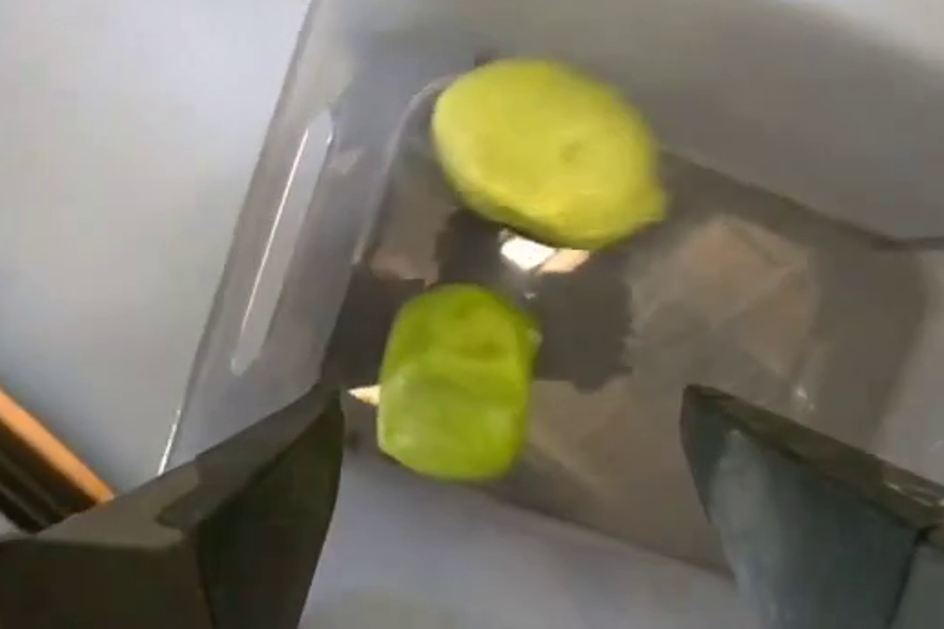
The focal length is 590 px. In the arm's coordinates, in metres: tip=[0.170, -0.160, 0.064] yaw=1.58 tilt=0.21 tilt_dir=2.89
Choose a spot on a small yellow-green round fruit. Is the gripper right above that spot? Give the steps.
Small yellow-green round fruit: pixel (463, 338)
Where the gripper would land: (503, 380)
Error right in the image ≈ -0.009 m
Error up in the image ≈ 0.009 m
Image right, in the arm's axes = (cos(yaw), sin(yaw)) = (cos(1.58), sin(1.58)) = (-0.009, 1.000)
Image up, in the arm's axes = (-sin(yaw), cos(yaw)) = (-1.000, -0.009)
Move = error right · image right + error up · image up = -0.009 · (-0.009, 1.000) + 0.009 · (-1.000, -0.009) = (-0.009, -0.009) m
New position = tip + move = (0.170, -0.160) + (-0.009, -0.009) = (0.161, -0.169) m
Distance to move = √((-0.009)² + (-0.009)²) = 0.013 m
Lined up (within 0.02 m)? 0.013 < 0.02, so yes
